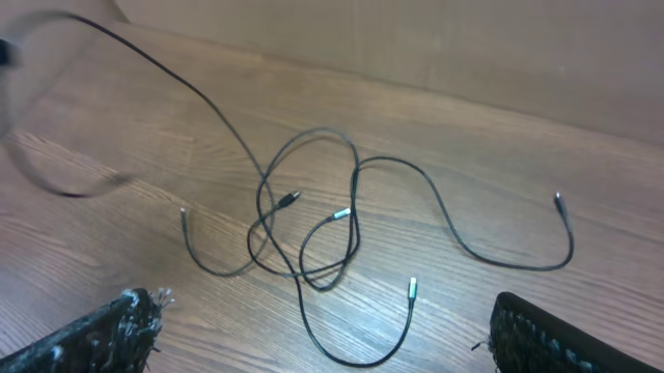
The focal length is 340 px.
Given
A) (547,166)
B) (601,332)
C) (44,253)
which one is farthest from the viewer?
(44,253)

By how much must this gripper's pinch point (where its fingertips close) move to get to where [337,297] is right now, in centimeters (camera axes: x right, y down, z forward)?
(1.3, 13.6, 41.2)

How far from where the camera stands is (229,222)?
592mm

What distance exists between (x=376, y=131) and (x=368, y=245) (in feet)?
0.723

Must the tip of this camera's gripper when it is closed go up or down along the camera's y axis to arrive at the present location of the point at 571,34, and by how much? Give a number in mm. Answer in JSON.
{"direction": "up", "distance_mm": 241}

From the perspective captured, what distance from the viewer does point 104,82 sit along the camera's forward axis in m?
0.817

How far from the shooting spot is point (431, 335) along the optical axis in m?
0.466

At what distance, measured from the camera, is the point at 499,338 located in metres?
0.092

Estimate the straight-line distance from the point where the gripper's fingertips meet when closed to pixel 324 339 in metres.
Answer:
0.432

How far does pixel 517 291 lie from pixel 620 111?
1.087 ft

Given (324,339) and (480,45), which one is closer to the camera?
(324,339)

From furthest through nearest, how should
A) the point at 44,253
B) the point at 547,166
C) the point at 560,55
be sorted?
the point at 44,253 → the point at 547,166 → the point at 560,55

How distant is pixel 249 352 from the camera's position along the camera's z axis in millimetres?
492

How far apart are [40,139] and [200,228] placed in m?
0.497

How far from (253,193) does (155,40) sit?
1.826ft

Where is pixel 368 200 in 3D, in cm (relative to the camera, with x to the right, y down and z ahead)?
(6.7, 2.7, 57.0)

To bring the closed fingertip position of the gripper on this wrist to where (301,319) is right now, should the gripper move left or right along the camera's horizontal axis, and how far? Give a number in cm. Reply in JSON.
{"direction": "left", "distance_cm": 4.1}

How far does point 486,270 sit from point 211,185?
1.606 ft

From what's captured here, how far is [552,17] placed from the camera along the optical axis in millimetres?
450

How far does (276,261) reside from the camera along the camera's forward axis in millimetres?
548

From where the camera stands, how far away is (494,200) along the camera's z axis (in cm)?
53.8

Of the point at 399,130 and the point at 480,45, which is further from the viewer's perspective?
the point at 399,130

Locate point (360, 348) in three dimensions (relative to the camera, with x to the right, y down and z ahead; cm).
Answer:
(4.4, 23.1, 47.1)

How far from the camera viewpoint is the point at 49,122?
0.783 metres

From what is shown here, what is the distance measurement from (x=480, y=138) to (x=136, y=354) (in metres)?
0.612

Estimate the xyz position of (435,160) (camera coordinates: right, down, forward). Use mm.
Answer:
(185, -43, 586)

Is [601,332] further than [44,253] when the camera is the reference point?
No
